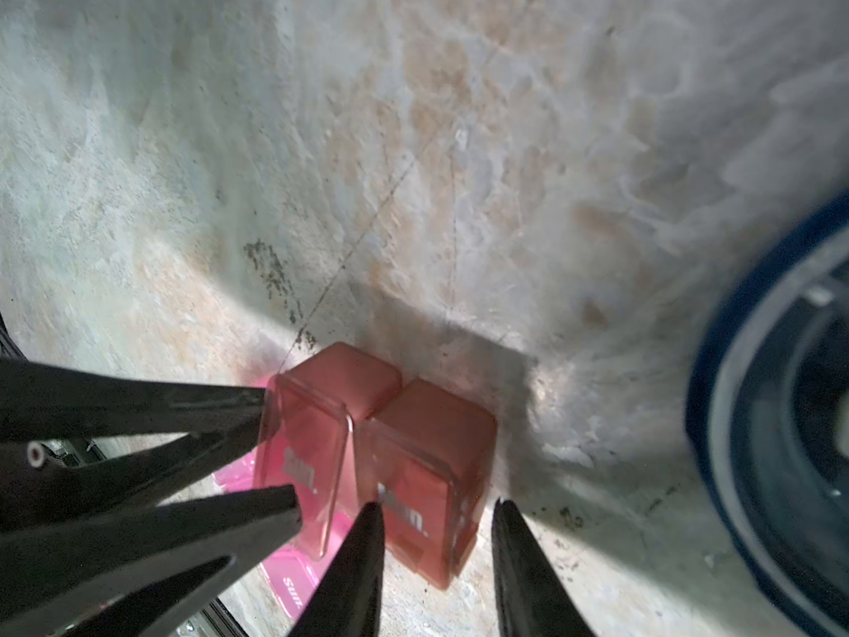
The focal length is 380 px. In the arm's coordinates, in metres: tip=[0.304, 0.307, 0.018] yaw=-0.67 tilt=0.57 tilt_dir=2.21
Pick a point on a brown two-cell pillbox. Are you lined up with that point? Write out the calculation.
Brown two-cell pillbox: at (423, 441)
Where the gripper would land: (432, 521)
Error right in the picture ≈ 0.000 m
Error up in the picture ≈ 0.024 m
Picture right, in the arm's axes = (cos(yaw), sin(yaw)) = (cos(-0.67), sin(-0.67)) = (0.784, -0.621)
Picture up, in the arm's axes = (-sin(yaw), cos(yaw)) = (0.621, 0.784)
Move = error right × picture right + error up × picture up = 0.000 × (0.784, -0.621) + 0.024 × (0.621, 0.784) = (0.015, 0.019) m
New position = tip + move = (0.304, 0.307) + (0.015, 0.019) = (0.319, 0.326) m
Distance to move = √(0.015² + 0.019²) = 0.024 m
Lined up (within 0.02 m)? 0.024 ≥ 0.02, so no
